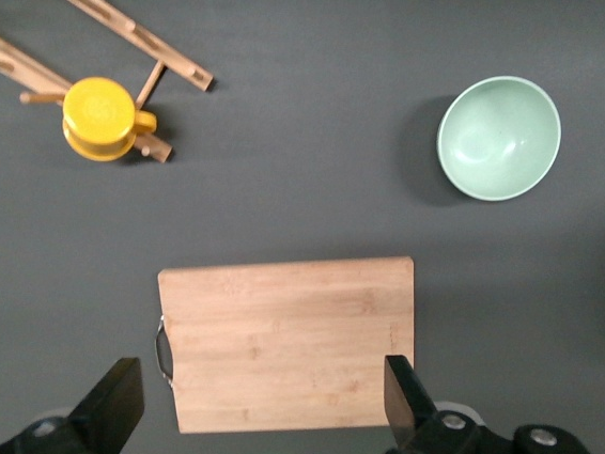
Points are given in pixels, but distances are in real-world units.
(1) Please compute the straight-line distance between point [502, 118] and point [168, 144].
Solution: 41 centimetres
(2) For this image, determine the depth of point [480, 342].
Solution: 57 centimetres
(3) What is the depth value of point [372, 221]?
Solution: 53 centimetres
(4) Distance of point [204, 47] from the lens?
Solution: 49 centimetres
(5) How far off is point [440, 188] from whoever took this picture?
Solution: 53 centimetres
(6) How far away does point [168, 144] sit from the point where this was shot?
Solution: 51 centimetres
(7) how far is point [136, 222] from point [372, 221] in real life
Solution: 31 centimetres
